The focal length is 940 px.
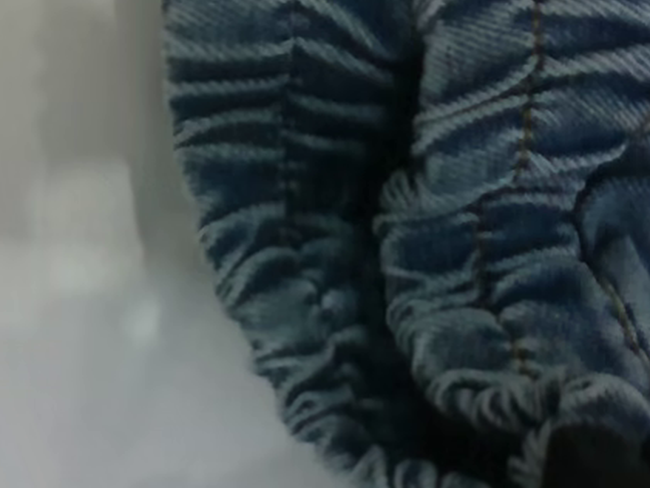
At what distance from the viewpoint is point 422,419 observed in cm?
14.3

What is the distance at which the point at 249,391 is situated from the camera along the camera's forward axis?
0.548 feet

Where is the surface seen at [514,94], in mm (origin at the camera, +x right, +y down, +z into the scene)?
(28, -22, 143)

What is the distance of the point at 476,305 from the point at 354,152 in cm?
3.0

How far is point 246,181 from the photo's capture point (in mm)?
144

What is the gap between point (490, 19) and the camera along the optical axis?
0.14m

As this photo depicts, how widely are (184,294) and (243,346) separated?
0.048ft

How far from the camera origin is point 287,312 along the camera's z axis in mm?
144

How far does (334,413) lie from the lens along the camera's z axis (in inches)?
5.58

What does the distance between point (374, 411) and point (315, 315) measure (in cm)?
1.7

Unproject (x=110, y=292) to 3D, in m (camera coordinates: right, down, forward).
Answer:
(-0.035, 0.008, 0.153)

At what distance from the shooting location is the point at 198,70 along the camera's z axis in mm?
142

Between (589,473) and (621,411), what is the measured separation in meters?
0.02

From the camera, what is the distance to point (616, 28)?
14.7 centimetres

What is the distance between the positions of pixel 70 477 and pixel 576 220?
3.58 inches

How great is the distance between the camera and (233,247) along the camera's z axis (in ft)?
0.47

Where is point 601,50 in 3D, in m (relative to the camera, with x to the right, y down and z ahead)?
(0.041, -0.029, 0.146)
